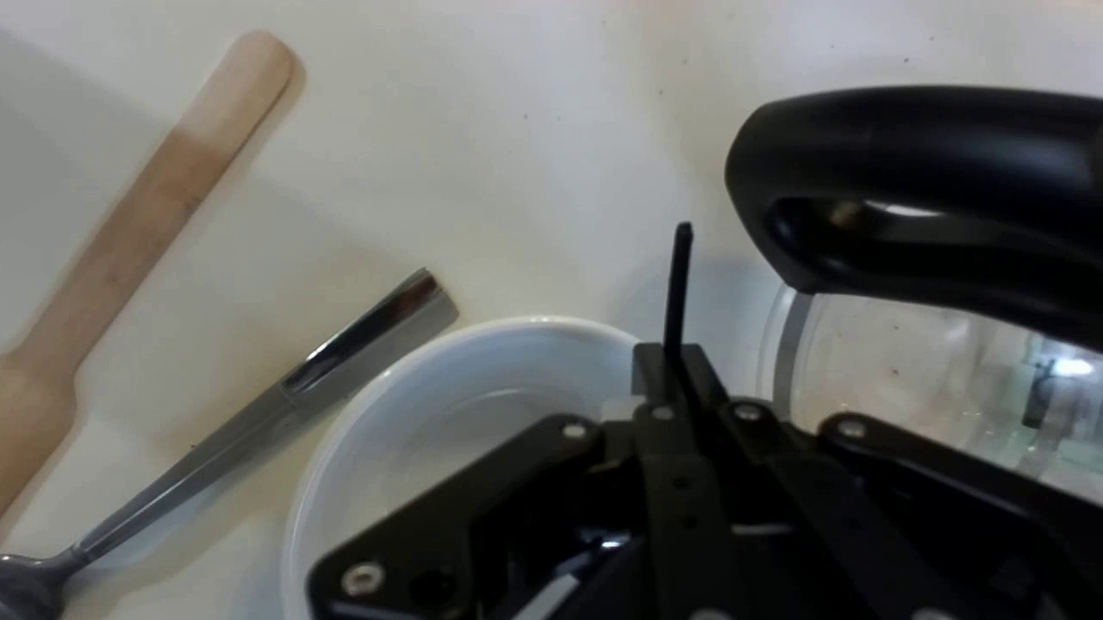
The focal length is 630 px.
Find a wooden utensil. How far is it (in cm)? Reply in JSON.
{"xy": [146, 225], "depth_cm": 16.8}
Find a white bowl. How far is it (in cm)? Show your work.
Pixel: (413, 449)
Opposite edges: (282, 539), (597, 322)
Apparent size = √((597 - 282)² + (539 - 322)²) = 383 px
True size ≈ 11.0 cm
Distance from the camera = focal length × true size / apparent size = 630 × 11.0 / 383 = 18.1 cm
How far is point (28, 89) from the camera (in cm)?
15.7
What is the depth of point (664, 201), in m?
0.217
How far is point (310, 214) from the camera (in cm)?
18.1
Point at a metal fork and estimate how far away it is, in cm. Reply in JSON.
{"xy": [240, 439], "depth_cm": 17.9}
